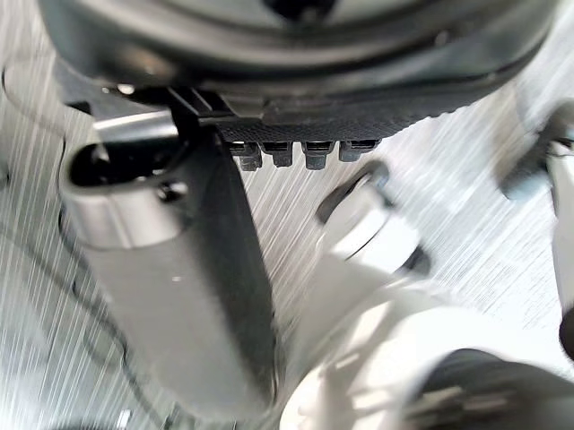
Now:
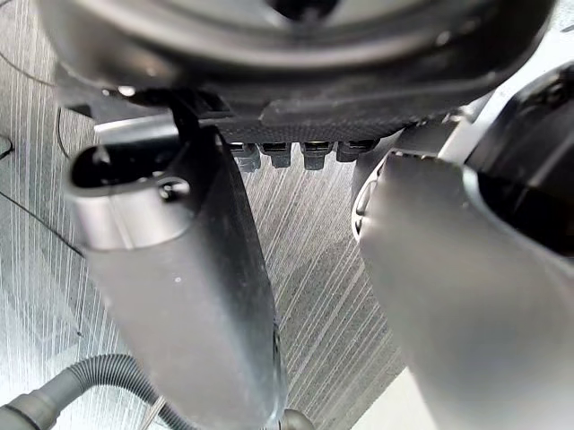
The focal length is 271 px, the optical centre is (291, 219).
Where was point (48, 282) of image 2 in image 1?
[24, 306]
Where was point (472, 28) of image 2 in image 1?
on the gripper
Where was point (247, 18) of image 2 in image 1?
moved
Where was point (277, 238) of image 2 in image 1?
hidden
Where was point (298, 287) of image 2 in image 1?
hidden
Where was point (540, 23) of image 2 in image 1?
on the gripper
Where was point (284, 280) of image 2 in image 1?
hidden
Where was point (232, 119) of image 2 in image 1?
on the gripper
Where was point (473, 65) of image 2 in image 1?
on the gripper
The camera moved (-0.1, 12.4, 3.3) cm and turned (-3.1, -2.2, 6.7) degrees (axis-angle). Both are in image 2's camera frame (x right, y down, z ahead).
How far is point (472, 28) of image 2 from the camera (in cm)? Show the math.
Match in image 1: it moves with the camera, so can't triangulate
Depth ≈ 4.1 cm
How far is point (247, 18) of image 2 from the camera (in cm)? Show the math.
Match in image 1: it moved, so can't triangulate
Depth ≈ 3.9 cm
